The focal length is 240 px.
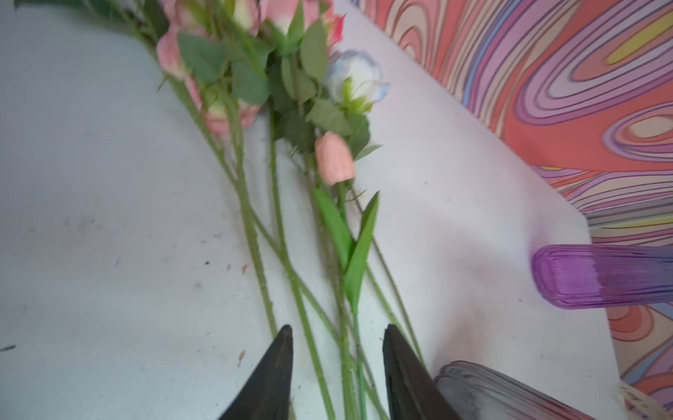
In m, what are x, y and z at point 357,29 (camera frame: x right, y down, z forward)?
(0.028, -0.261, 0.370)

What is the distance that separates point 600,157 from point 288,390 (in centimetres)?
78.0

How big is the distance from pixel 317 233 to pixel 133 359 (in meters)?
0.160

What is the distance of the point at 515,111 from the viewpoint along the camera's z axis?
19.63 inches

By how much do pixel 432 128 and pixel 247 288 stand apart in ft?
1.186

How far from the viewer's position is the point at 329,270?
23.8 centimetres

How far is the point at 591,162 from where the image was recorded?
552 mm

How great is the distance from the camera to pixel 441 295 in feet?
1.014

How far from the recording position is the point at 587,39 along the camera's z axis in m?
0.377

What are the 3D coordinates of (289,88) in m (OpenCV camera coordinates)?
(-0.047, -0.104, 0.221)

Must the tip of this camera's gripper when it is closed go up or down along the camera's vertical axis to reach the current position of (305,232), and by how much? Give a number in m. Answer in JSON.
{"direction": "up", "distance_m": 0.026}

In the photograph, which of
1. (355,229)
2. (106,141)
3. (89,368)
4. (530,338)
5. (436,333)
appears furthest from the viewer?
(530,338)

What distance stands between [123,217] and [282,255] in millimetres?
122

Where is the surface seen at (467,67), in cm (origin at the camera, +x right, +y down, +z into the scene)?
(24.8, -25.0, 45.2)

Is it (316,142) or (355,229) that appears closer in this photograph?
(316,142)

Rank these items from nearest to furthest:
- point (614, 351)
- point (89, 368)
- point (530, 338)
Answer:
point (89, 368) < point (530, 338) < point (614, 351)

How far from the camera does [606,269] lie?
14.10 inches

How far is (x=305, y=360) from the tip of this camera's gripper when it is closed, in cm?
14.0

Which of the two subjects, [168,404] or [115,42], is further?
[115,42]

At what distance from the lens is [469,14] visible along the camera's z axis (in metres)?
0.387

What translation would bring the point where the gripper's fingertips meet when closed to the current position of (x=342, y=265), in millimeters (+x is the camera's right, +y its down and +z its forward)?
(5, 1, 128)

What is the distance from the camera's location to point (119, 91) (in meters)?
0.191

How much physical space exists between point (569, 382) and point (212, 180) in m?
0.623

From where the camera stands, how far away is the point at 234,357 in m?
0.184

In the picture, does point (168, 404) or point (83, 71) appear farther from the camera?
point (83, 71)

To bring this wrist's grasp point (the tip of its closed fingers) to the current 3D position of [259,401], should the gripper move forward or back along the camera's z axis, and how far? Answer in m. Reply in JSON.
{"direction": "back", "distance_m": 0.032}

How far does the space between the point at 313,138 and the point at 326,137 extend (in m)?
0.016
